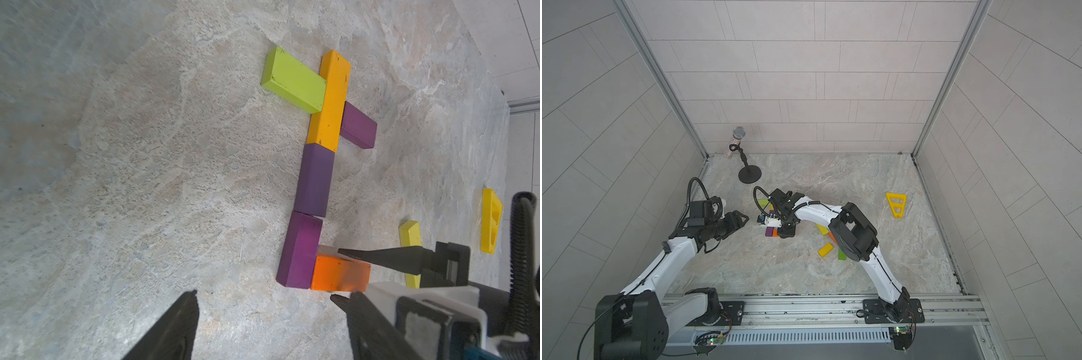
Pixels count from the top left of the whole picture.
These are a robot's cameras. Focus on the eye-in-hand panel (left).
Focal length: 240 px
The vertical component of the lime green block seen at column 293, row 80's offset from the gripper axis, in the wrist image, is 2 inches up.
The lateral shift required before the jaws line up with the yellow-orange block seen at column 330, row 101 is 2 inches to the right.
Measured against the claw, the lime green block seen at column 293, row 80 lies right.
Looking down the gripper's axis, the fingertips are behind the lime green block seen at column 293, row 80 by 6 inches.
For the jaws to point directly at the yellow-orange block seen at column 330, row 101, the camera frame direction is up.
